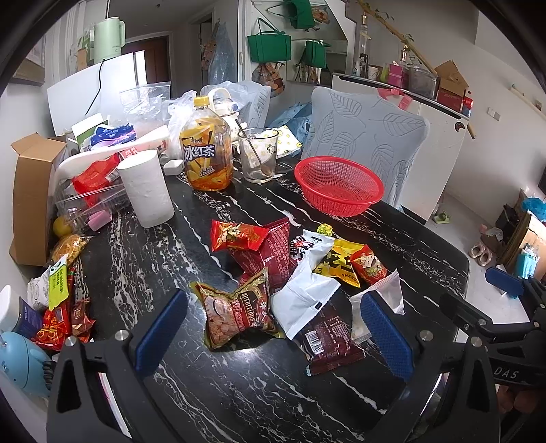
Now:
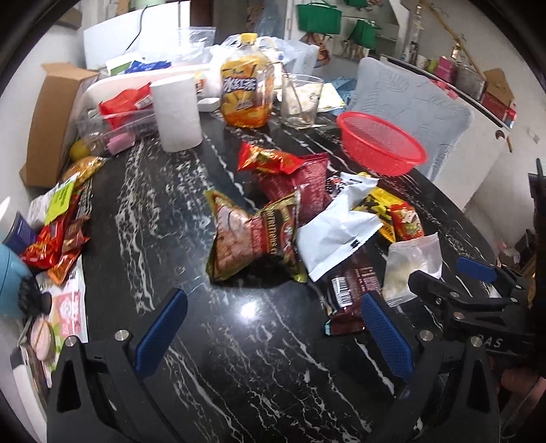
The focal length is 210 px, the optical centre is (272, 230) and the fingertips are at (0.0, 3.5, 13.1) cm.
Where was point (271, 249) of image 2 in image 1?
[251, 323]
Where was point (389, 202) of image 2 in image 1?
[349, 250]
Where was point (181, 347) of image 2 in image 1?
[199, 403]
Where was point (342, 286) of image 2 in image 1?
[314, 338]
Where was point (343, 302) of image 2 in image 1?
[317, 350]
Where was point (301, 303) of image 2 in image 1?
[285, 355]
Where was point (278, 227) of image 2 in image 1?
[253, 305]
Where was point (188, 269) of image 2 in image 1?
[189, 342]
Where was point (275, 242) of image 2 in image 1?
[253, 317]
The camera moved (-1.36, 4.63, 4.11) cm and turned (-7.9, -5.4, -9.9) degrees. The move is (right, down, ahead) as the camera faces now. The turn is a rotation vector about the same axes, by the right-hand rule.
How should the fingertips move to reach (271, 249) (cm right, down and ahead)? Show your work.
In image 1: (251, 323)
Lens distortion: too large to triangulate
Estimated depth ≈ 16.2 cm
Right of the camera = (x − centre x) × depth / focal length = (271 − 272) × 16.2 / 210 = -0.1 cm
Down from the camera = (y − centre y) × depth / focal length = (249 − 230) × 16.2 / 210 = 1.5 cm
Offset = (right, down, depth) − fingertips = (-0.1, 1.5, 16.2) − (0.0, 3.5, 13.1) = (-0.1, -2.0, 3.1) cm
Would the fingertips close on that exact spot? no
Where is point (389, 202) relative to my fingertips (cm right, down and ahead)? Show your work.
In image 1: (349, 250)
Lens distortion: too large to triangulate
Estimated depth ≈ 22.8 cm
Right of the camera ≈ 14.4 cm
Down from the camera ≈ -3.4 cm
Offset = (right, down, depth) − fingertips = (14.4, -3.4, 22.8) − (0.0, 3.5, 13.1) = (14.4, -6.9, 9.7) cm
Would the fingertips close on that exact spot? no
